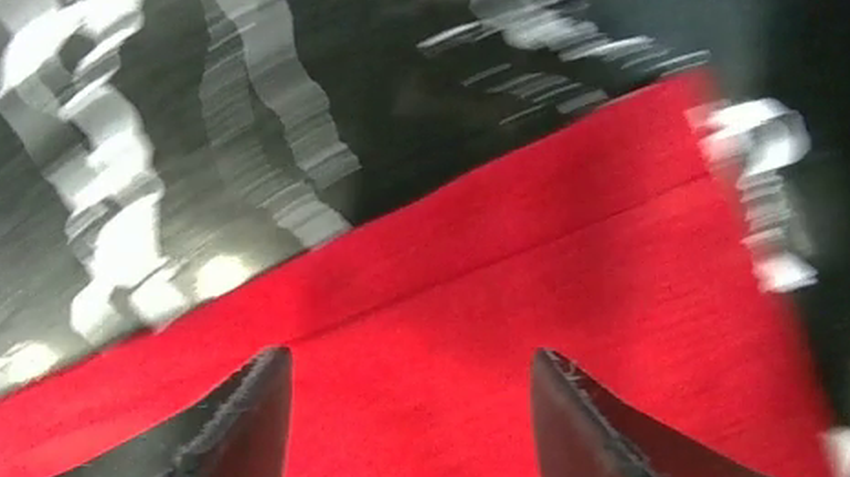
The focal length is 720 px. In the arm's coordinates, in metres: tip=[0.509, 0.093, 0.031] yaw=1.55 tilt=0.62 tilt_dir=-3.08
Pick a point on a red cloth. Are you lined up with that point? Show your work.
Red cloth: pixel (589, 247)
Going straight down, the gripper lands at: (413, 339)
Error right in the image ≈ 0.039 m
Error up in the image ≈ 0.022 m
Image right, in the arm's axes = (cos(yaw), sin(yaw)) = (cos(1.55), sin(1.55)) = (0.021, 1.000)
Image up, in the arm's axes = (-sin(yaw), cos(yaw)) = (-1.000, 0.021)
Move = error right × image right + error up × image up = 0.039 × (0.021, 1.000) + 0.022 × (-1.000, 0.021) = (-0.021, 0.039) m
Goal = tip + move = (0.509, 0.093) + (-0.021, 0.039) = (0.488, 0.132) m
Length of the move = √((-0.021)² + 0.039²) = 0.044 m
Lined up (within 0.02 m)? 0.044 ≥ 0.02, so no
